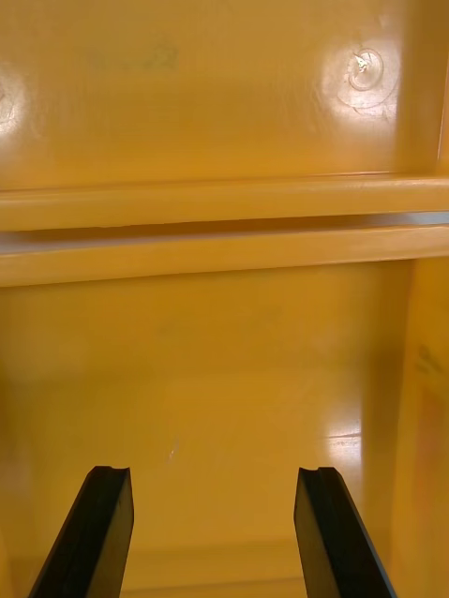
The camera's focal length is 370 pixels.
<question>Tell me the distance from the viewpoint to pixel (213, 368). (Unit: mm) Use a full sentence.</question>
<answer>The z-distance from the camera to pixel (213, 368) is 251 millimetres.</answer>
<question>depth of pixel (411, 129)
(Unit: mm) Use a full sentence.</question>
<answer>The camera is separated from pixel (411, 129) by 219 millimetres.</answer>
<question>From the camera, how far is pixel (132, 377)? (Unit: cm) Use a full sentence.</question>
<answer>In this image, the depth of pixel (132, 377) is roughly 24.8 centimetres.</answer>
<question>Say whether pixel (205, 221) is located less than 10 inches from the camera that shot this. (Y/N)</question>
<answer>Y.</answer>
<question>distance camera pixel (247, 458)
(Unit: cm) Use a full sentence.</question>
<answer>From the viewpoint of this photo, pixel (247, 458) is 27.2 centimetres away.</answer>
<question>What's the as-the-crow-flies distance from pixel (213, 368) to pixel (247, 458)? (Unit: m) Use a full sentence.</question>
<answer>The segment joining pixel (213, 368) and pixel (247, 458) has a length of 0.077 metres.</answer>
